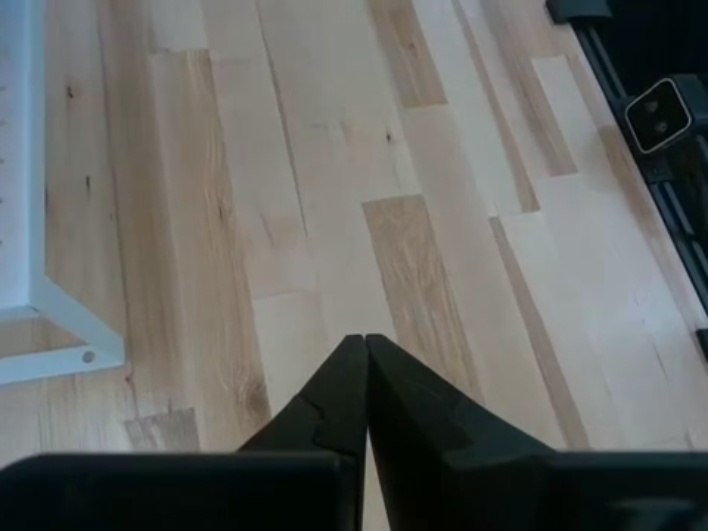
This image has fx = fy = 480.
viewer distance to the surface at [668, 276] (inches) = 14.5
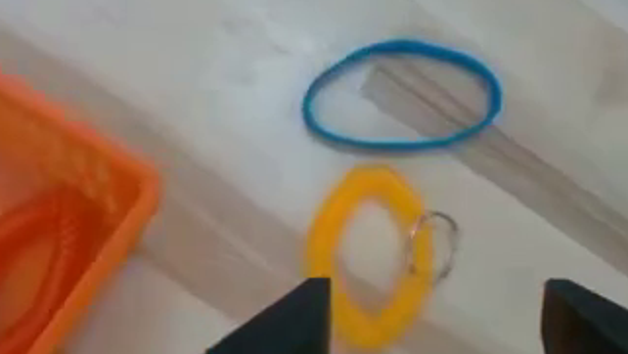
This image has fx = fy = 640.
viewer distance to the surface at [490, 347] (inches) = 8.4
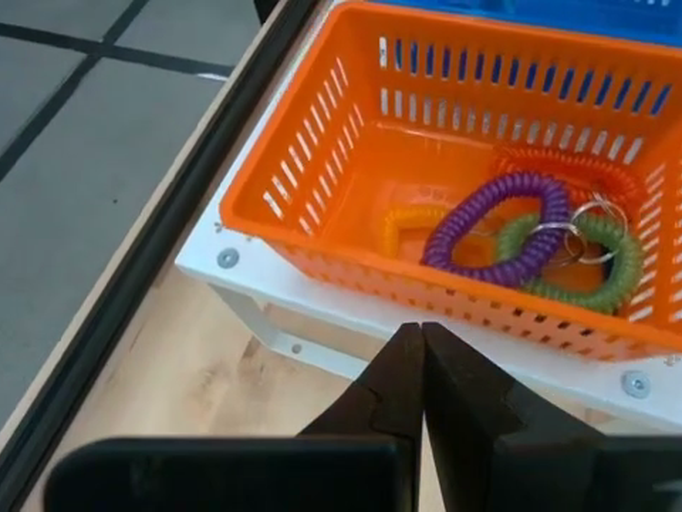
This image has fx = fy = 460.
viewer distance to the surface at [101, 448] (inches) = 1.4
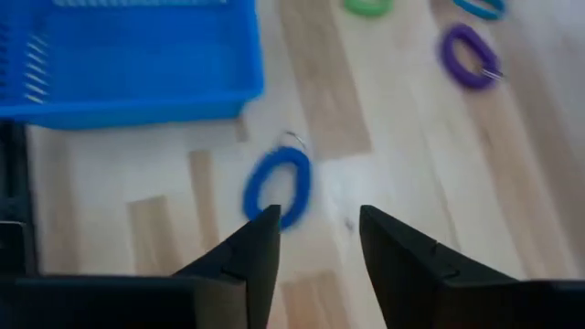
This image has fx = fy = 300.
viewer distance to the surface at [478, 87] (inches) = 9.7
